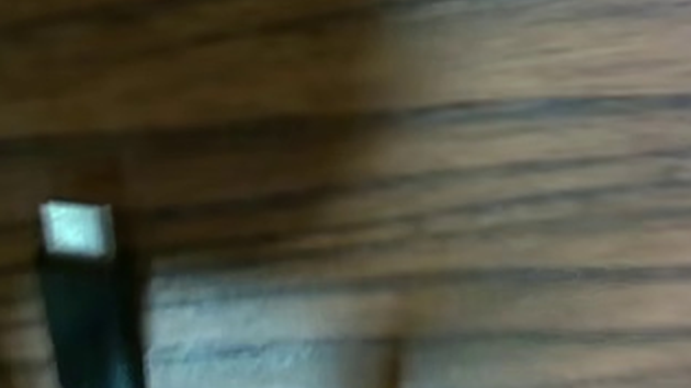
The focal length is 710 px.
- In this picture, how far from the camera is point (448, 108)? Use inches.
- ~3.3 inches
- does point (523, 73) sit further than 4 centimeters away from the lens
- yes
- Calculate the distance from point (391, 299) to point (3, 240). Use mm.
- ~49 millimeters
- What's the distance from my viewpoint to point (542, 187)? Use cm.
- ~9.0 centimeters
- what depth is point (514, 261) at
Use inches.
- ~3.7 inches
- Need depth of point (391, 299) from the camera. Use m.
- ~0.093 meters
